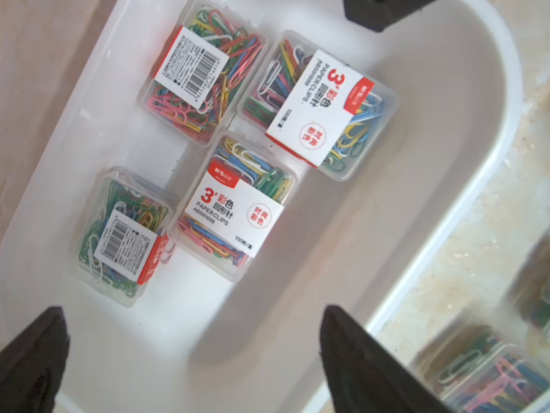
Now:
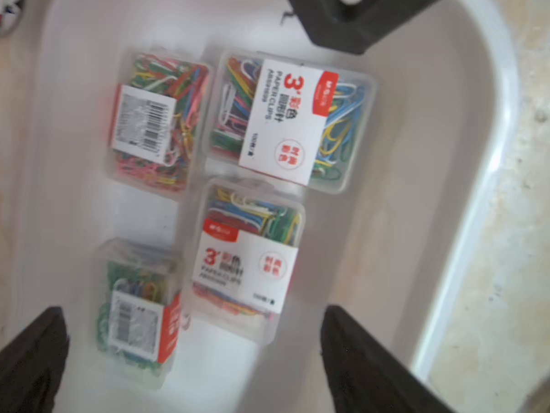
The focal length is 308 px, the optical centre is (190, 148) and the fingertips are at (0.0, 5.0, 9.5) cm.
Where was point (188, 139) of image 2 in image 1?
[225, 96]
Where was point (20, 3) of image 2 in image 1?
out of view
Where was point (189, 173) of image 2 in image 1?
[217, 127]
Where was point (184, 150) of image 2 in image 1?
[218, 105]
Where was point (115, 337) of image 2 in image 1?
[102, 252]
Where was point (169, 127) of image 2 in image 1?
[214, 79]
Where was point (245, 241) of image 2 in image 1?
[242, 189]
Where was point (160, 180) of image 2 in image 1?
[188, 124]
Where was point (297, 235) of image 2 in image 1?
[286, 196]
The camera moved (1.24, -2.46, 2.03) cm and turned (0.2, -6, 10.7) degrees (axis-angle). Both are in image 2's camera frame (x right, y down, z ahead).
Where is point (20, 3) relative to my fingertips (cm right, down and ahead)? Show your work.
Same point in image 1: out of view, so can't triangulate
Estimated depth ≈ 18.8 cm
Right of the camera ≈ -10.4 cm
Down from the camera ≈ -8.3 cm
Offset = (right, down, depth) - fingertips = (-10.4, -8.3, 18.8) - (0.0, 5.0, 9.5) = (-10.4, -13.3, 9.3) cm
Would closing now pinch that exact spot? no
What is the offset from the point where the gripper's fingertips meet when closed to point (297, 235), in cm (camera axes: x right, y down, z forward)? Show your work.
Same point in image 1: (286, 196)
Lens distortion: small
Corrected for the turn = (286, 196) rotated by (-0.2, 6, -10.7) degrees = (330, 177)
Parallax in y = 177 - 235 = -58 px
Pixels from centre = 177 - 148 = 29 px
Depth = (focal length × move down - pixels from centre × move ahead) / parallax = (308 × (-2.46) - 29 × 2.03) / (-58) = (-757.68 - 58.87) / (-58) = -816.55 / (-58) = 14.1 cm
Right of the camera ≈ 4.9 cm
Down from the camera ≈ 3.7 cm
Offset = (right, down, depth) - fingertips = (4.9, 3.7, 14.1) - (0.0, 5.0, 9.5) = (4.9, -1.3, 4.6) cm
Would closing now pinch that exact spot? no
